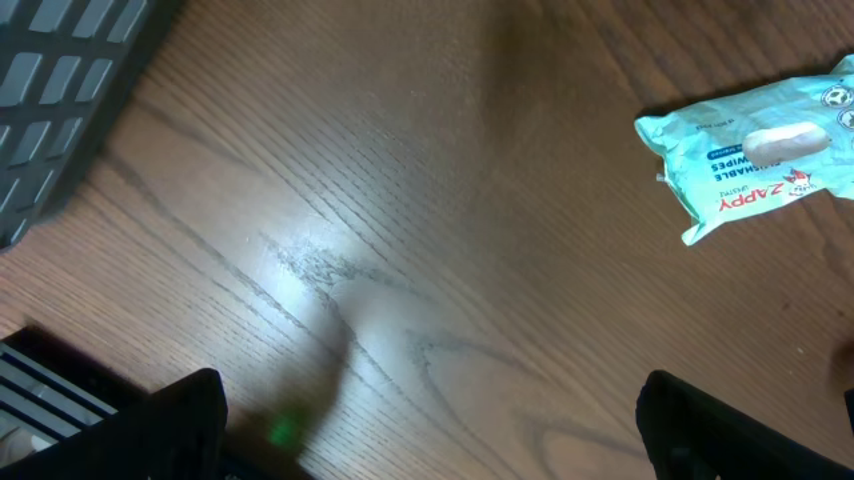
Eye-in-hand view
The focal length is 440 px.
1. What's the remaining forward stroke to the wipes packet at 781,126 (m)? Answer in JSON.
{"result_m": 0.172}
